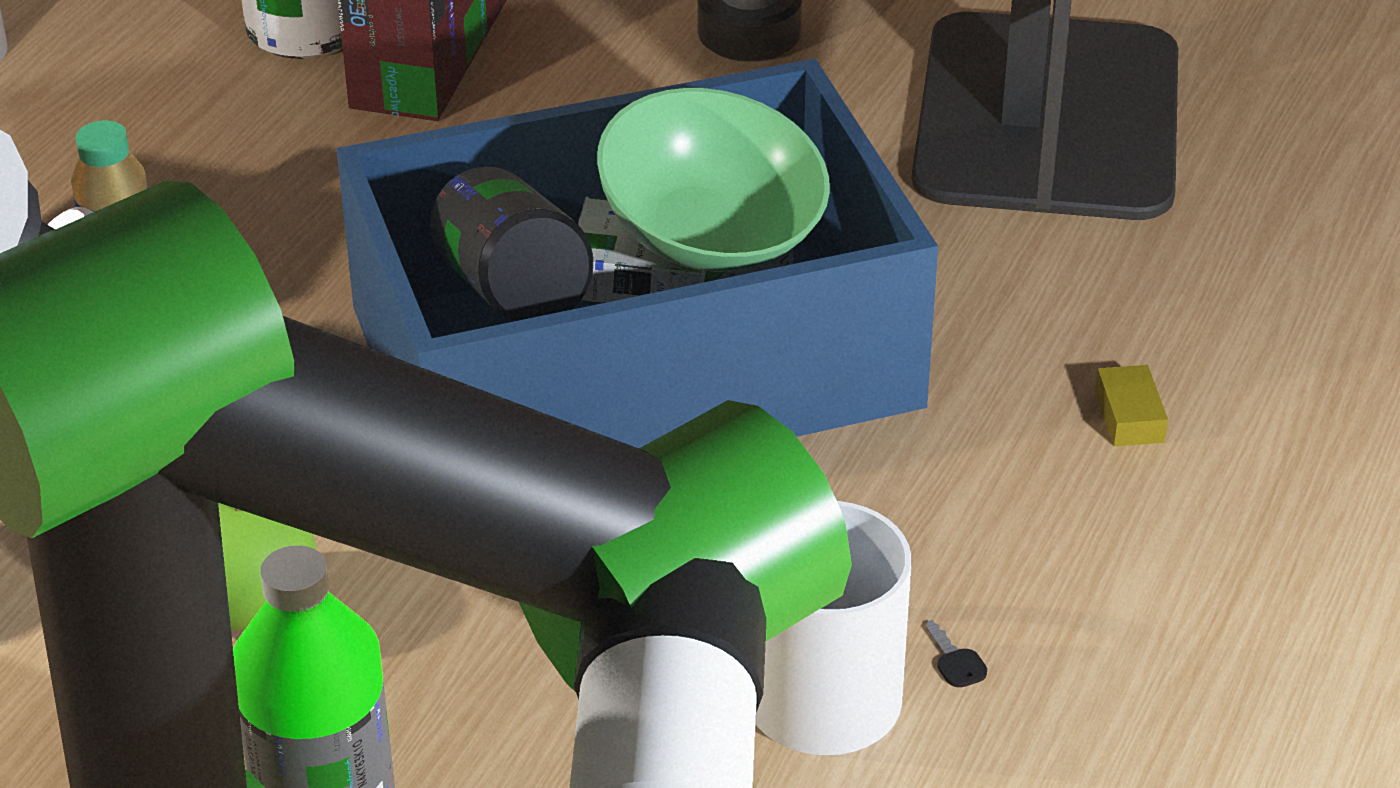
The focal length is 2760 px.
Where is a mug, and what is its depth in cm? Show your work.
Location: (844, 651)
Opposite edges: (822, 754), (858, 505)
Size in pixels = √((858 - 822)² + (754 - 505)²) = 252 px
Real size ≈ 12.9 cm
Depth = focal length · real size / size in pixels = 2760 · 12.9 / 252 = 141.3 cm
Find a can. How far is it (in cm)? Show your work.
Location: (511, 244)
Opposite edges: (470, 285), (551, 204)
Size in pixels = √((551 - 470)² + (285 - 204)²) = 115 px
Real size ≈ 6.4 cm
Depth = focal length · real size / size in pixels = 2760 · 6.4 / 115 = 153.6 cm
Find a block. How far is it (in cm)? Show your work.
Location: (1131, 405)
Opposite edges: (1103, 415), (1159, 396)
Size in pixels = √((1159 - 1103)² + (415 - 396)²) = 59 px
Real size ≈ 3.5 cm
Depth = focal length · real size / size in pixels = 2760 · 3.5 / 59 = 163.7 cm
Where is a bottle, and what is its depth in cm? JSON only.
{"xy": [310, 684], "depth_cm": 126.4}
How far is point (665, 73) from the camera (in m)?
1.898
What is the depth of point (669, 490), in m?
1.062
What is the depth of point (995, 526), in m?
1.551
